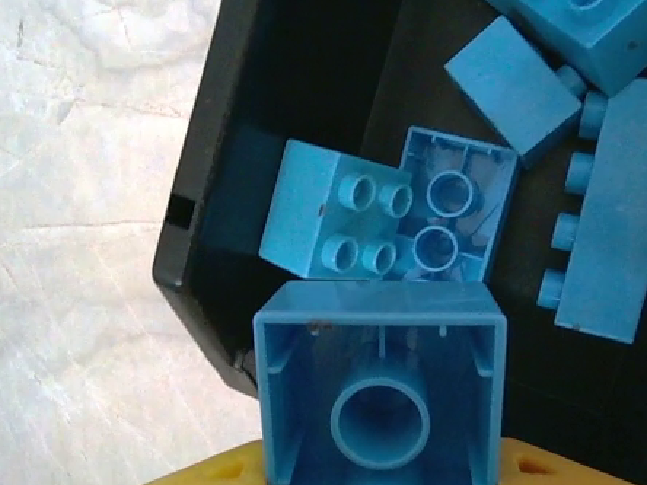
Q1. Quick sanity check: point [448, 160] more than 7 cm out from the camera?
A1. yep

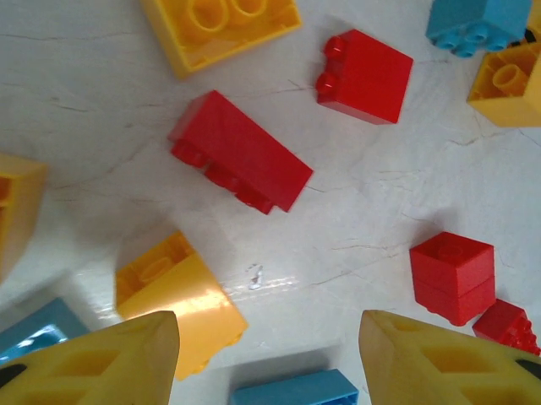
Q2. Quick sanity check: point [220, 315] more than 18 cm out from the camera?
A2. nope

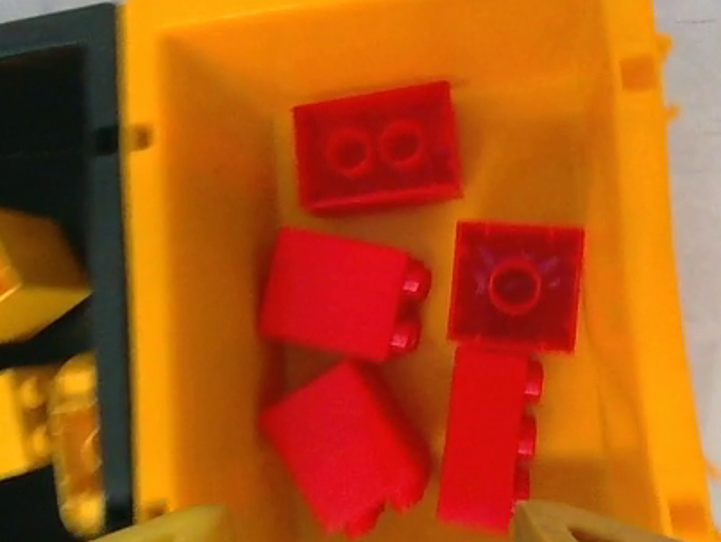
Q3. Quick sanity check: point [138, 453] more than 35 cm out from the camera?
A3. nope

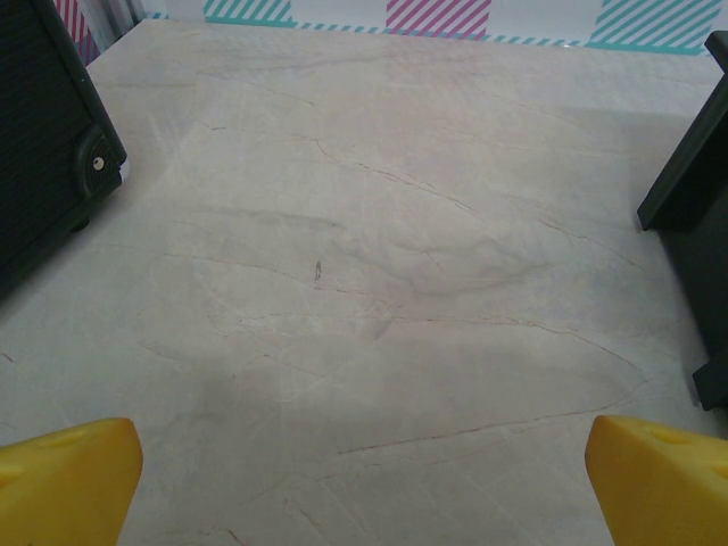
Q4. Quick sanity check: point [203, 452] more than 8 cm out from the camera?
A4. yep

